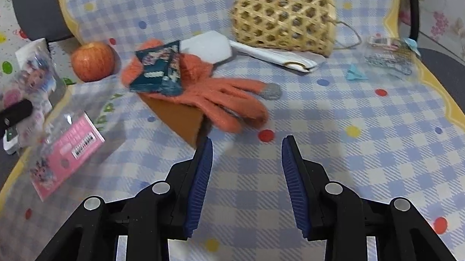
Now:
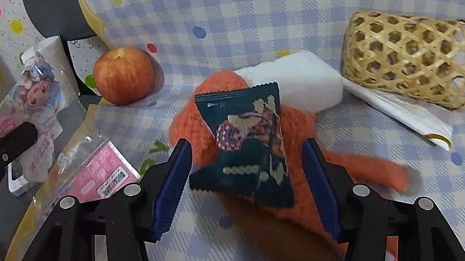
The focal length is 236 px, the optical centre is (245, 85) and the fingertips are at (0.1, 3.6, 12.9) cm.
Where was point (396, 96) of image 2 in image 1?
[273, 49]
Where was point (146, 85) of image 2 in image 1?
[109, 66]
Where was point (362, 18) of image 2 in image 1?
[237, 1]
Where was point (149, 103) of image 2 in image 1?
[111, 77]
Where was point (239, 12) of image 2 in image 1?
[165, 9]
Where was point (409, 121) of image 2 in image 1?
[275, 58]
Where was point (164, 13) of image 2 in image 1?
[120, 14]
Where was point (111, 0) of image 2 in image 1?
[85, 8]
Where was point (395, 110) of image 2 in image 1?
[266, 54]
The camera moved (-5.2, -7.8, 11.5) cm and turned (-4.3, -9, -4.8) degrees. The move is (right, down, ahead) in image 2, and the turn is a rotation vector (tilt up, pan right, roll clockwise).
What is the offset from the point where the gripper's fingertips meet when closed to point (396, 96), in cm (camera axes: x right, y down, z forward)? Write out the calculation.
Same point in image 1: (273, 49)
Lens distortion: too large to triangulate
Depth ≈ 17.8 cm
Right of the camera ≈ 13.4 cm
Down from the camera ≈ 1.0 cm
From the fingertips = (right, down, depth) - fingertips = (13.4, 1.0, 17.8) - (0.1, 3.6, 12.9) = (13.3, -2.6, 4.9) cm
Is that point where the fingertips would close? no
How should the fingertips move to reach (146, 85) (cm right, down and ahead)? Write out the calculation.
Same point in image 1: (109, 66)
Lens distortion: too large to triangulate
Depth ≈ 27.3 cm
Right of the camera ≈ -12.2 cm
Down from the camera ≈ 0.0 cm
From the fingertips = (right, down, depth) - fingertips = (-12.2, 0.0, 27.3) - (0.1, 3.6, 12.9) = (-12.3, -3.6, 14.4) cm
Is that point where the fingertips would close? no
